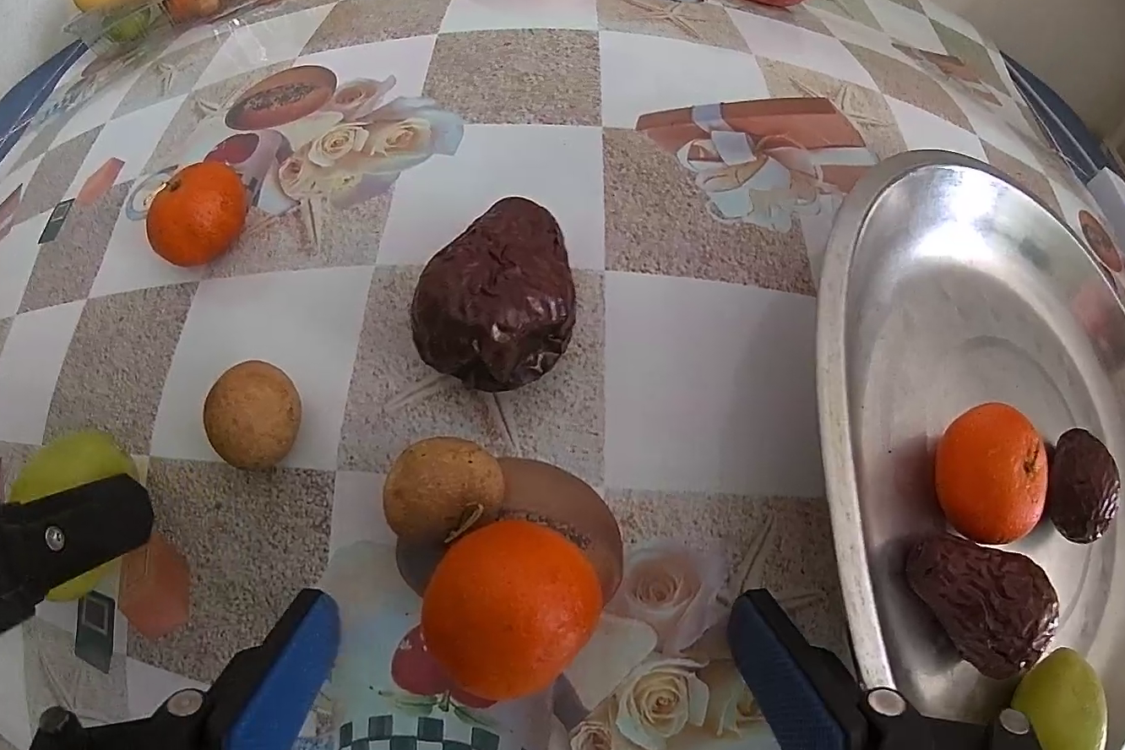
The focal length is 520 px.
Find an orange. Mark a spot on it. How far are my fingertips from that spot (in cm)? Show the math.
Where the fingertips would meet: pixel (534, 596), depth ~ 12.9 cm
Orange: pixel (512, 605), depth ~ 8.6 cm
Ahead = object depth - fingertip depth = 8.6 - 12.9 = -4.3 cm
Right of the fingertips ~ -0.4 cm
Down from the fingertips ~ -1.1 cm
Distance = sqrt(ahead**2 + right**2 + down**2) = sqrt((-4.3)**2 + (-0.4)**2 + (-1.1)**2) = 4.5 cm
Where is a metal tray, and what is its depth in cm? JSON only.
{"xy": [957, 297], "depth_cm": 13.3}
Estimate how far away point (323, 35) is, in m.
0.172
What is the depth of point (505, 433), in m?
0.126
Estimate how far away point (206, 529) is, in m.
0.121
